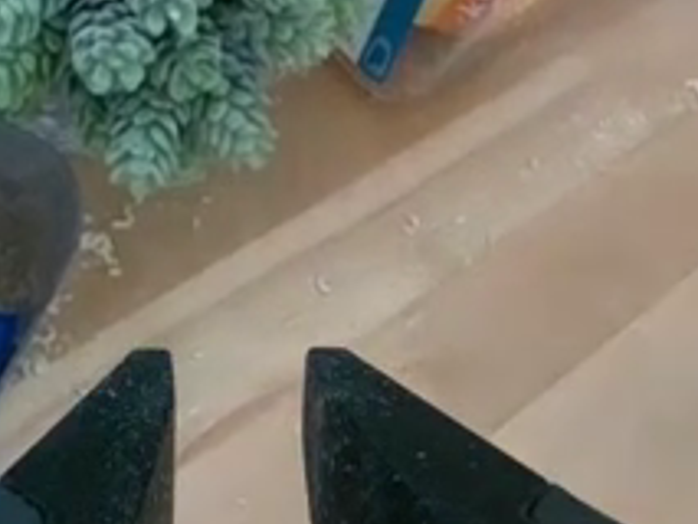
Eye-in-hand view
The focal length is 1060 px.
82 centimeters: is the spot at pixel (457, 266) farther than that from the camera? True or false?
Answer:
False.
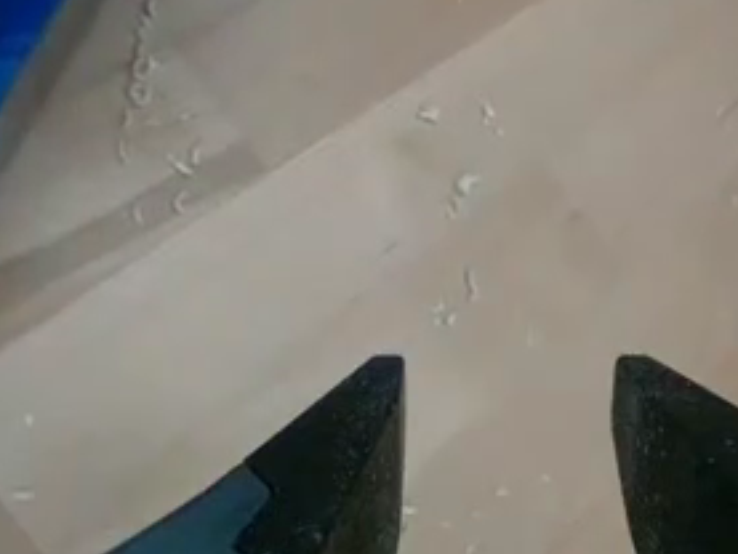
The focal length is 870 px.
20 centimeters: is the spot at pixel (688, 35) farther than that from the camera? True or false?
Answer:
True.
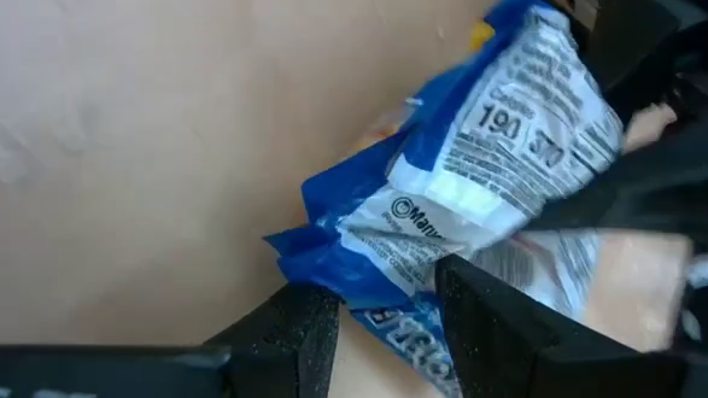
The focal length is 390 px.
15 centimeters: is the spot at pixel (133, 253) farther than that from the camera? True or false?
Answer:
False.
